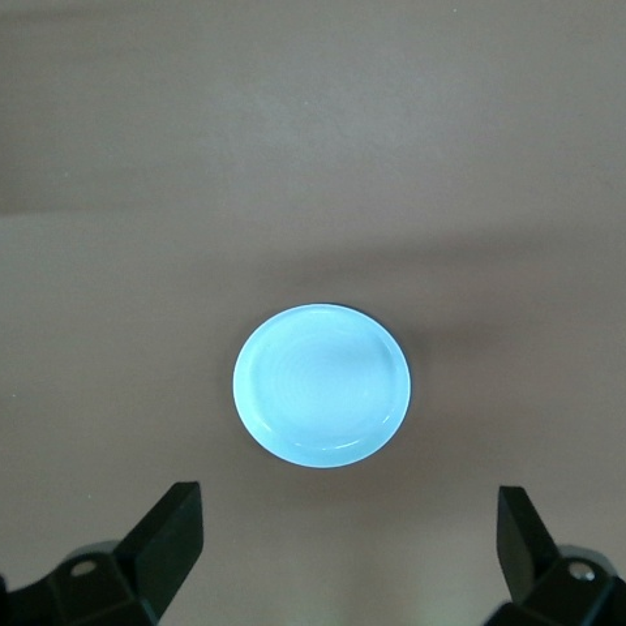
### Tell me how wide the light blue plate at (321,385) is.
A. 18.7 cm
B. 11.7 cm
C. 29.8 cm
A.

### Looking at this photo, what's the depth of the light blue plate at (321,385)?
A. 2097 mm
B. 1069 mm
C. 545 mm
C.

